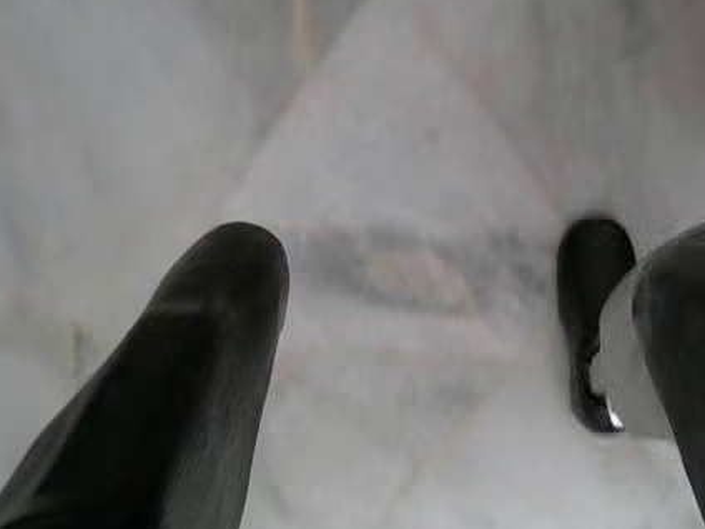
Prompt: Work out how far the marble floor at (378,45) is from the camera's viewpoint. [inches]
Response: About 25.1 inches.

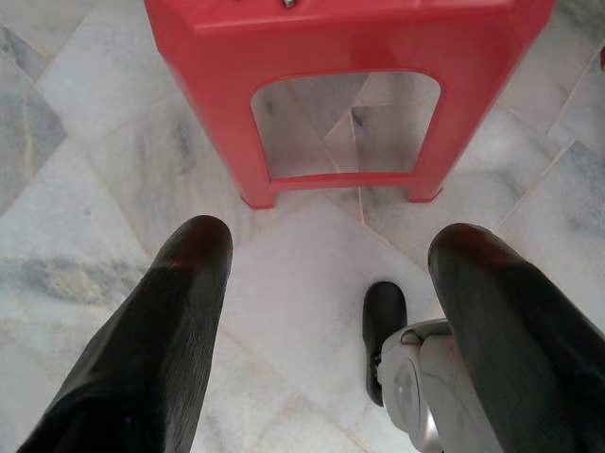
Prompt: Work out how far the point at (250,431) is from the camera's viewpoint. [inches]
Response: About 25.1 inches.

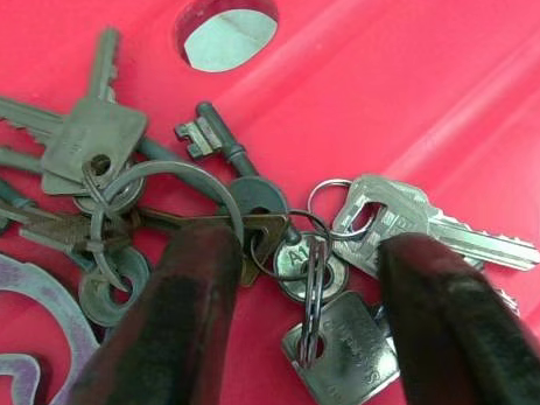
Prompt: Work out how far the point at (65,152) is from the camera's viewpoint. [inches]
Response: About 4.3 inches.

